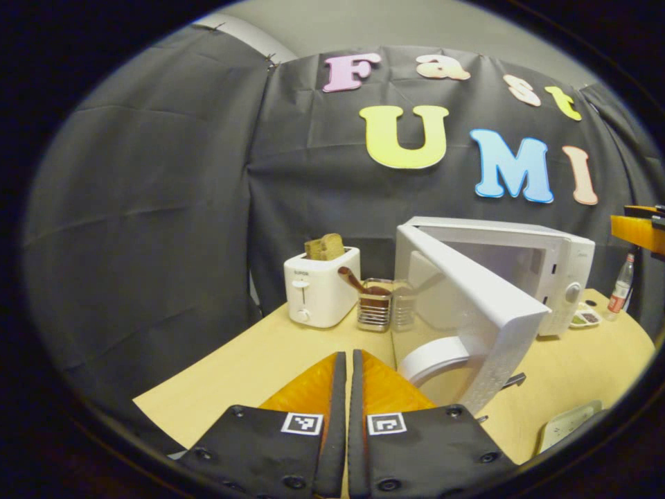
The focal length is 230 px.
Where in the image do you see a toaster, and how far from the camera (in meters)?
(322, 286), 0.482 meters

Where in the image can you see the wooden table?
[240, 374]

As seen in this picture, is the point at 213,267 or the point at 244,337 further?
the point at 213,267

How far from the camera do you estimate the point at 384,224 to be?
790mm

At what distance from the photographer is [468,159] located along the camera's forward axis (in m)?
0.653

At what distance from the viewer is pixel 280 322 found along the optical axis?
545mm

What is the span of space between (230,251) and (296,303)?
0.471 metres

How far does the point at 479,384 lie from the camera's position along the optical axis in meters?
0.083

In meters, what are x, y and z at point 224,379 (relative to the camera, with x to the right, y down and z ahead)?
(-0.211, 0.272, 0.312)

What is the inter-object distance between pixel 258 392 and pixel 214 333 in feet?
1.828

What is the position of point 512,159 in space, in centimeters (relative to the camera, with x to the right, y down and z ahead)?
(68.9, -41.4, 58.1)

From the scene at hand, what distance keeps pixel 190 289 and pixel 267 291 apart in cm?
40.1

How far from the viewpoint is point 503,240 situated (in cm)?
31.8

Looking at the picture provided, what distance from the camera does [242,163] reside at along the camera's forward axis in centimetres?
84.0

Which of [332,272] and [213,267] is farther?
[213,267]

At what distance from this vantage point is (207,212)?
0.717m

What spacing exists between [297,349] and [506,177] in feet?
3.091

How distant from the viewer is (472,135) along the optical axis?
2.033 ft

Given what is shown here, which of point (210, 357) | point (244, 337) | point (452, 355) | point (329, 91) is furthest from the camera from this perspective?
point (329, 91)
